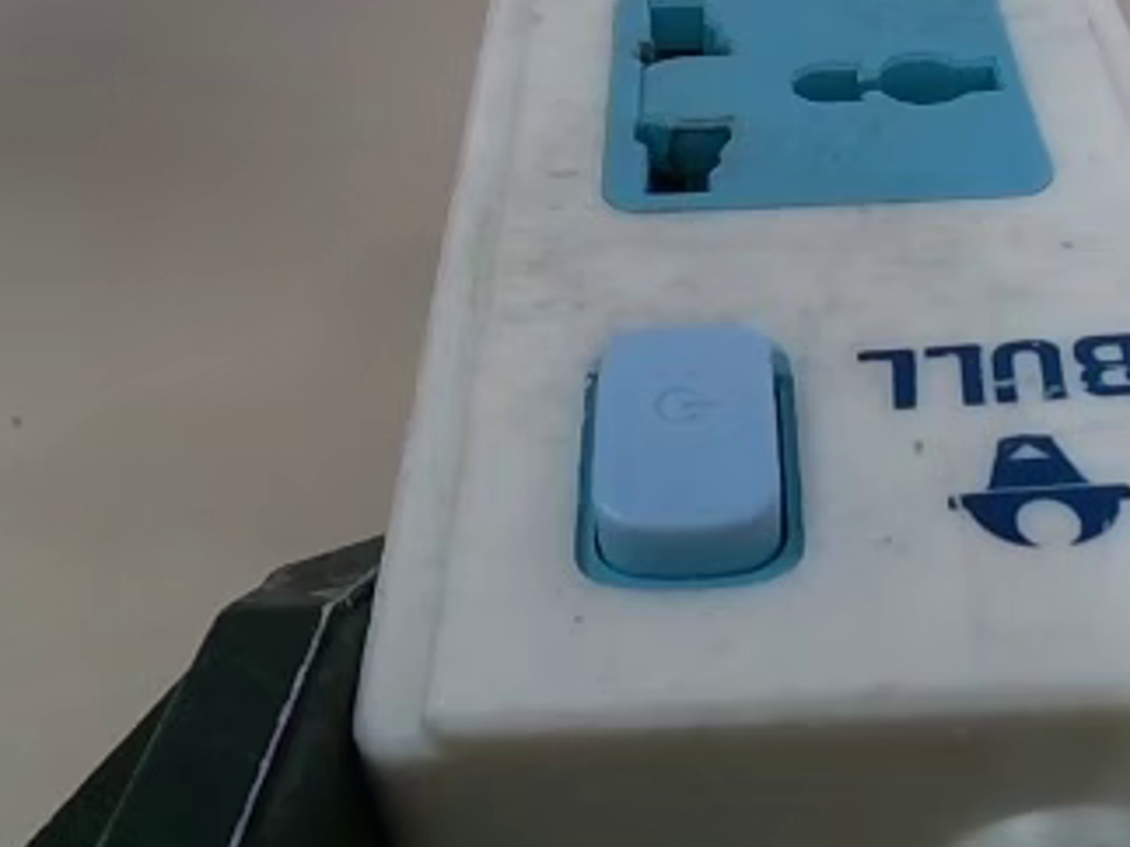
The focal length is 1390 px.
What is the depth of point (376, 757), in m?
0.067
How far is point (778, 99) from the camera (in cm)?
10.5
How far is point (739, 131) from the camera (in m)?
0.102
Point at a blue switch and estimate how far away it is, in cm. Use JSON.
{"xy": [687, 428], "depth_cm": 7.5}
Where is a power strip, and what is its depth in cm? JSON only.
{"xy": [872, 579], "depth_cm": 7.2}
